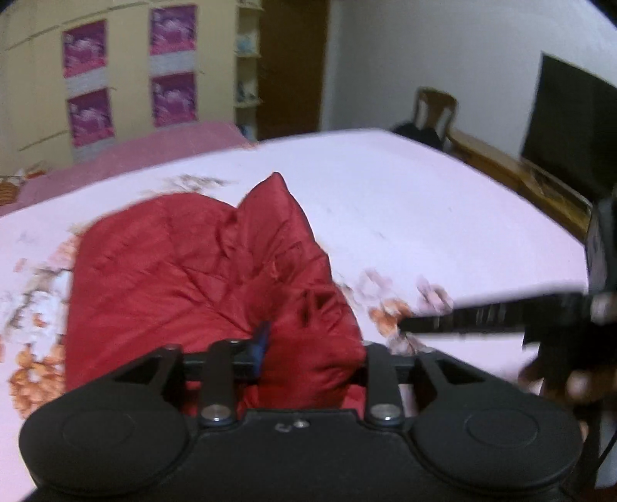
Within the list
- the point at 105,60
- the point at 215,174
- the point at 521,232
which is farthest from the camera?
the point at 105,60

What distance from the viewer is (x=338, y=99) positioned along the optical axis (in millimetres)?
2916

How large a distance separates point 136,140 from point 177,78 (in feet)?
2.333

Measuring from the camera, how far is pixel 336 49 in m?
2.598

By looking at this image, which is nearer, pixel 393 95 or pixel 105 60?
pixel 105 60

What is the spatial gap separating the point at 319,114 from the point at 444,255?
324.9cm

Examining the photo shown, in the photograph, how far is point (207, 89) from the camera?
2012 mm

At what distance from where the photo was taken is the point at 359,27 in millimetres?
2202

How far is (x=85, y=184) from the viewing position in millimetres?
1127

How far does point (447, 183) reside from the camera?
0.552m

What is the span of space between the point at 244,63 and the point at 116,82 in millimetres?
1278

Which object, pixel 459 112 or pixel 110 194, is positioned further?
pixel 459 112

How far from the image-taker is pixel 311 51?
8.334ft

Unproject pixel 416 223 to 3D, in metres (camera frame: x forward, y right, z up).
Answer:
(0.411, 0.165, 0.061)

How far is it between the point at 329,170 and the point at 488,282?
0.374 metres

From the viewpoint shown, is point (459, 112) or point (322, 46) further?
point (322, 46)

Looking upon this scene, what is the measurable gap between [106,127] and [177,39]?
896 millimetres

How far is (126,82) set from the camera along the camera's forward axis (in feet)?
5.321

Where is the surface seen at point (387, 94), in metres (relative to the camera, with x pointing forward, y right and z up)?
(2.297, 0.756, 1.561)

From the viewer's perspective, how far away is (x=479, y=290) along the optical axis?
29.9 centimetres

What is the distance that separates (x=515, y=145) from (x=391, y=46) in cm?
144.4

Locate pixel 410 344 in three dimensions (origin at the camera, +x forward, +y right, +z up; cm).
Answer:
(24.0, 9.2, -7.1)

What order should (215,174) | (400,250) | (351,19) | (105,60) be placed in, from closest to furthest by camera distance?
(400,250), (215,174), (105,60), (351,19)
